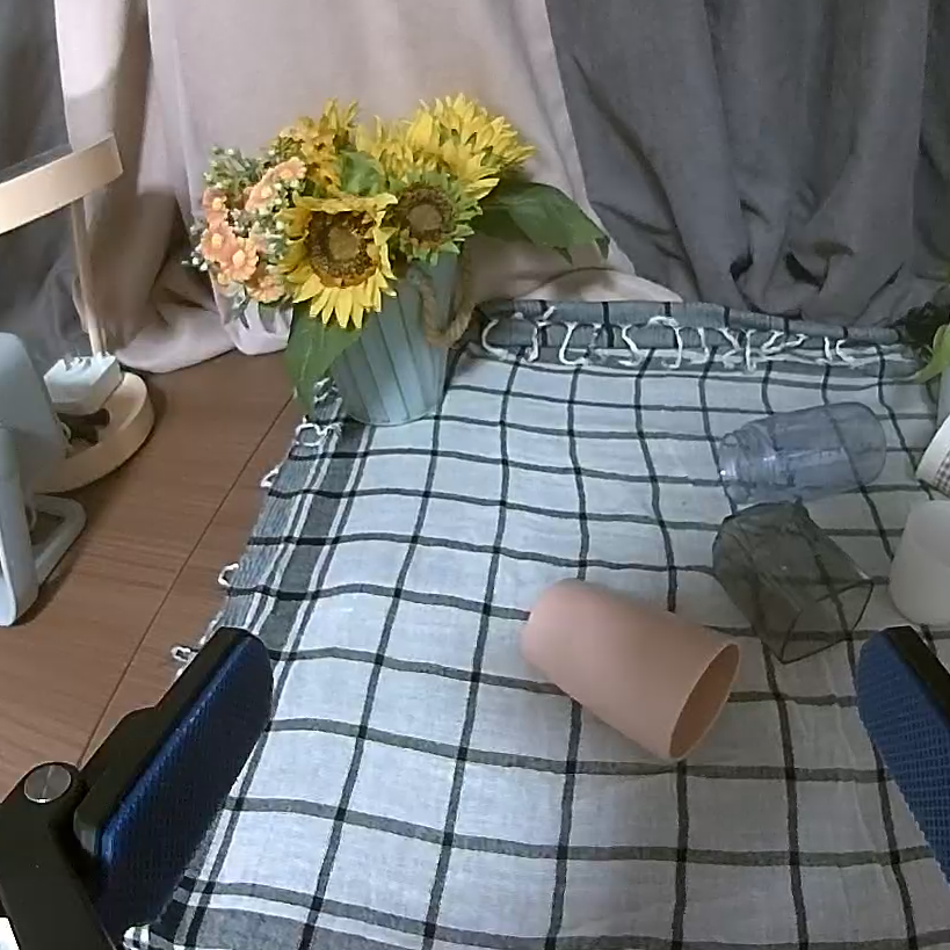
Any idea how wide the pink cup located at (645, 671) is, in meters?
roughly 0.064 m
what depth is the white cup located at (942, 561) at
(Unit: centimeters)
roughly 39.7 cm
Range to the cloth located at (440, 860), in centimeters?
roughly 30.9 cm
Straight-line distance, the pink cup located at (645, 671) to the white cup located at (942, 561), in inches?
roughly 8.2 in
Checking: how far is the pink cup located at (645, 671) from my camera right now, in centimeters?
roughly 33.9 cm
